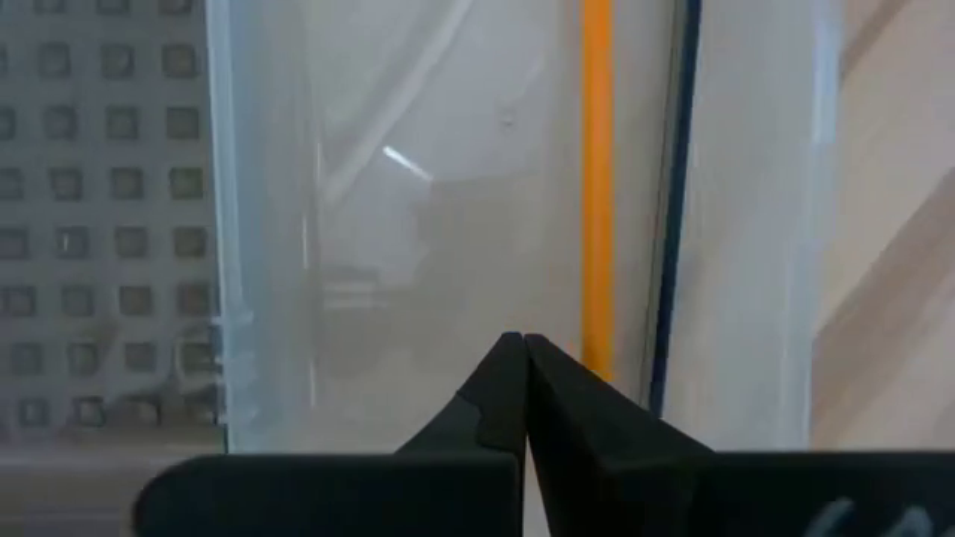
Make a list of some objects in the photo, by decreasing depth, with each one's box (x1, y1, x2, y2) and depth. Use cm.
- clear plastic container: [664, 0, 842, 450], 14.1 cm
- gray perforated plastic basket: [0, 0, 222, 530], 13.9 cm
- clear plastic container: [210, 0, 674, 452], 13.7 cm
- orange stick: [580, 0, 615, 380], 13.4 cm

